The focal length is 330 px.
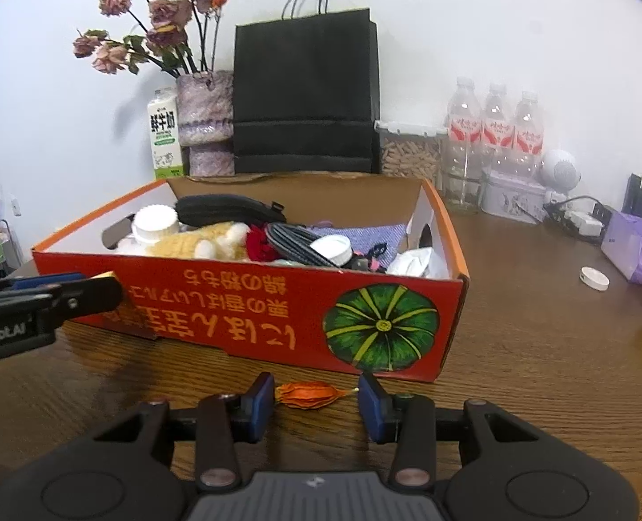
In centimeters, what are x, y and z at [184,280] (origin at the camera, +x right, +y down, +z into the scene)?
(-7.8, 1.0, 17.8)

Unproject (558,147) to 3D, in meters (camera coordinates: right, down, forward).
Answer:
(0.472, -0.244, 0.510)

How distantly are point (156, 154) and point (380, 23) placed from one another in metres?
0.546

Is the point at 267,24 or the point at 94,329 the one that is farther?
the point at 267,24

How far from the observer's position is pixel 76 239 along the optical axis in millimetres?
258

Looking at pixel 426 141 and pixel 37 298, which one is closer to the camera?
pixel 37 298

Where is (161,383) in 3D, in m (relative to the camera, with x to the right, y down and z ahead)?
(-0.101, 0.075, 0.181)

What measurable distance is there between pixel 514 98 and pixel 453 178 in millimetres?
245

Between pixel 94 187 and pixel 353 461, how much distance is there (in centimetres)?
112.9

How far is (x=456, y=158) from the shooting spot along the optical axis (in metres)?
0.497

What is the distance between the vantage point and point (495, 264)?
0.327m

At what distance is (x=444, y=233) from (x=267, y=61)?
489mm

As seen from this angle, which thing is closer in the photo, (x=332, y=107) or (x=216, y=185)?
(x=216, y=185)

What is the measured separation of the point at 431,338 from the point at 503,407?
0.067 metres

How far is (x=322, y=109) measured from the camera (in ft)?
1.712

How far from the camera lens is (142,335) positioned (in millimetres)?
215

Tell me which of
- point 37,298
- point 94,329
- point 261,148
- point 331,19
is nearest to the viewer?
point 37,298

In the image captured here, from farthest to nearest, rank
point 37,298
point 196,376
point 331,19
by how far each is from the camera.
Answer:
point 331,19, point 196,376, point 37,298

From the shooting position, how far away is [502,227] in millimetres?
438

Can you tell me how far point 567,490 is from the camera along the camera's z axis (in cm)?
3.7

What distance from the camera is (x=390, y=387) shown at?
179 mm

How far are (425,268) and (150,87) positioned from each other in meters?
0.840

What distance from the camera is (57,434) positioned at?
0.133 m
